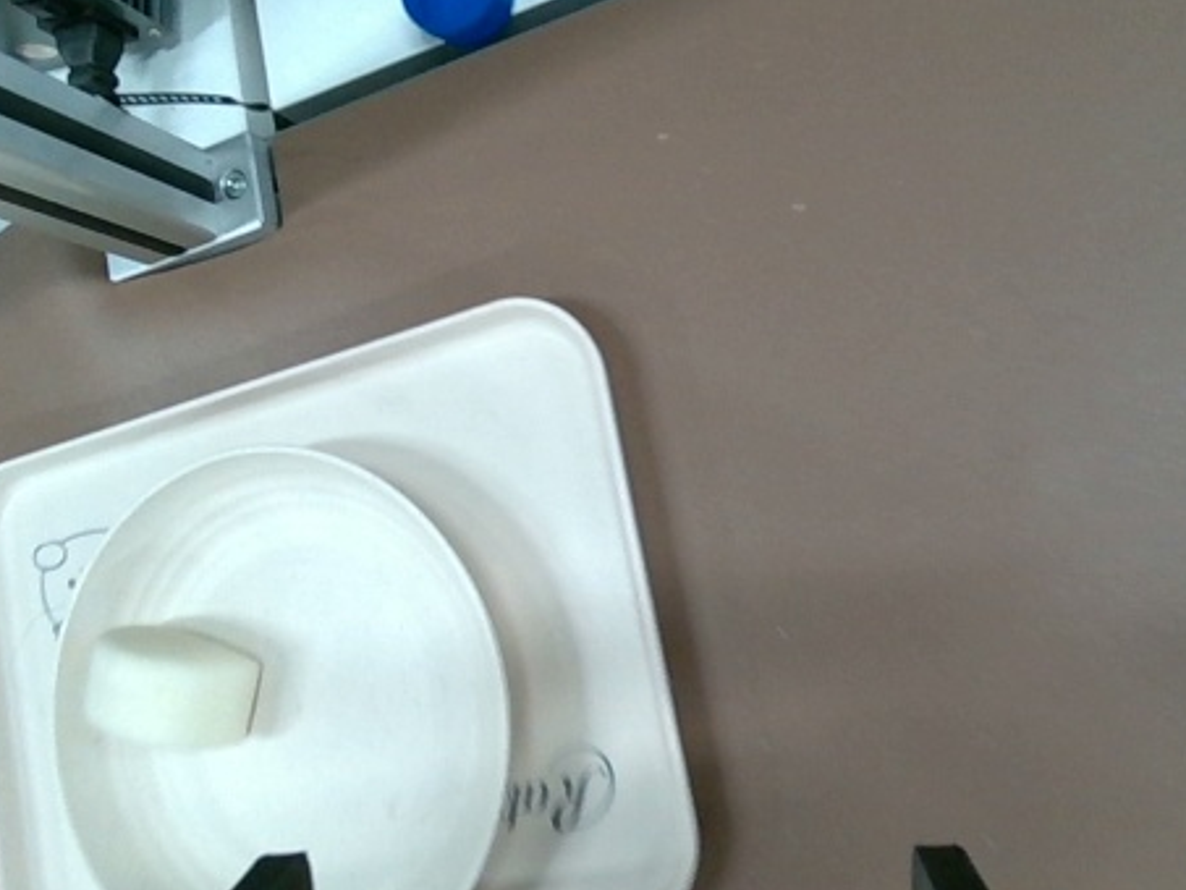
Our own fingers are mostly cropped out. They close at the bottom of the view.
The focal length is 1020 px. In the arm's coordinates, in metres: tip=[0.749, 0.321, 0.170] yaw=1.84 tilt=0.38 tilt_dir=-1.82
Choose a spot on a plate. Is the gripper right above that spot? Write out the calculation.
Plate: pixel (284, 553)
Going straight down, the gripper lands at: (821, 717)
Offset right in the picture ≈ -0.205 m
Offset up in the picture ≈ 0.057 m
Picture right, in the arm's axes = (cos(yaw), sin(yaw)) = (cos(1.84), sin(1.84)) = (-0.266, 0.964)
Picture up, in the arm's axes = (-sin(yaw), cos(yaw)) = (-0.964, -0.266)
Move = offset right * picture right + offset up * picture up = -0.205 * (-0.266, 0.964) + 0.057 * (-0.964, -0.266) = (0.000, -0.213) m
New position = tip + move = (0.749, 0.321) + (0.000, -0.213) = (0.749, 0.108) m
Distance to move = sqrt(0.000^2 + (-0.213)^2) = 0.213 m
Lined up (within 0.02 m)? 0.213 >= 0.02, so no
